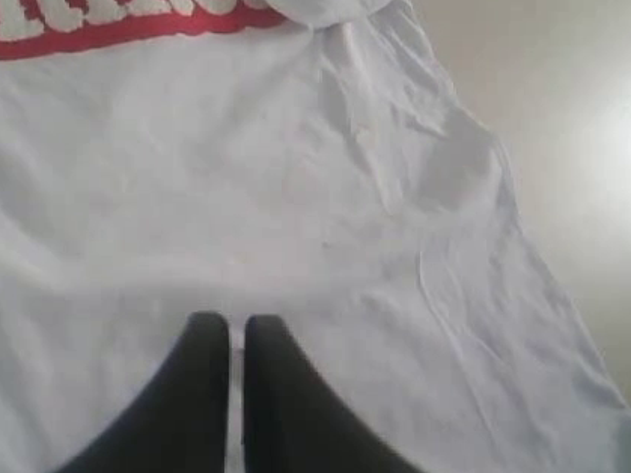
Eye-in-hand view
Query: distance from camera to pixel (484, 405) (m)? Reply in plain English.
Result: Along the camera's viewing axis, pixel (484, 405) is 0.469 metres out.
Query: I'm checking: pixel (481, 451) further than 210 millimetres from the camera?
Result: yes
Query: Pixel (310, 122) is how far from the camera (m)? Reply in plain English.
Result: The distance between the lens and pixel (310, 122) is 0.469 metres.
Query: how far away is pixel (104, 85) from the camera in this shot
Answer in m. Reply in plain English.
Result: Pixel (104, 85) has a depth from the camera of 0.394 metres.
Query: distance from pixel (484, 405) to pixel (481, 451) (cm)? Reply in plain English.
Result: The direct distance between pixel (484, 405) and pixel (481, 451) works out to 2.7 centimetres.
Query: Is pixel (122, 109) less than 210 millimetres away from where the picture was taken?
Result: no
